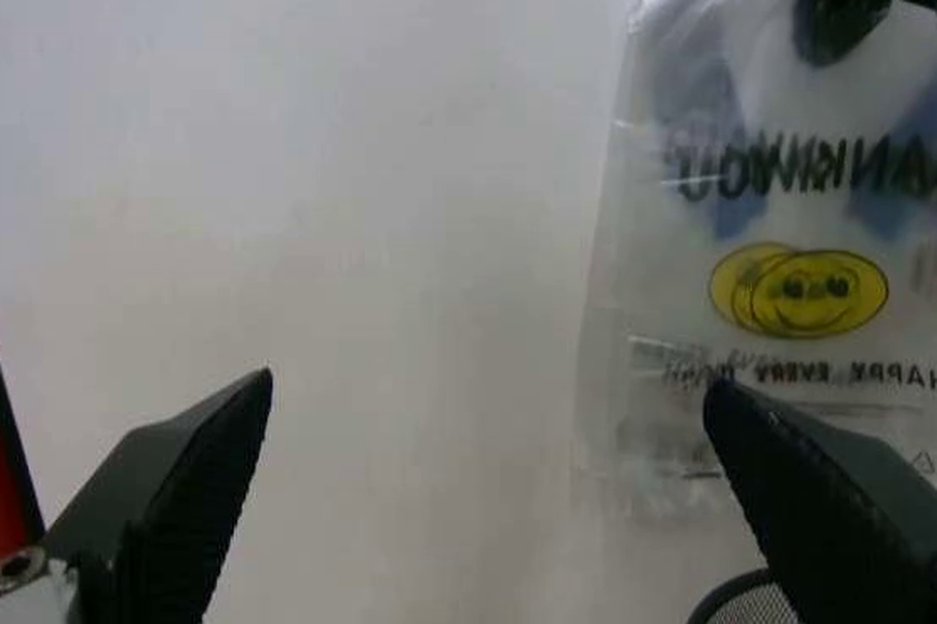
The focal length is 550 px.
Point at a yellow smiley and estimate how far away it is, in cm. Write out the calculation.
Location: (779, 291)
Endpoints: (710, 282), (884, 302)
Apparent size = sqrt((884 - 710)^2 + (302 - 282)^2) = 175 px
Actual size: about 15.2 cm
Depth = focal length * actual size / apparent size = 550 * 15.2 / 175 = 47.8 cm
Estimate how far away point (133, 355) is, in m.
0.550
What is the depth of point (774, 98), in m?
0.444
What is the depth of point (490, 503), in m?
0.568
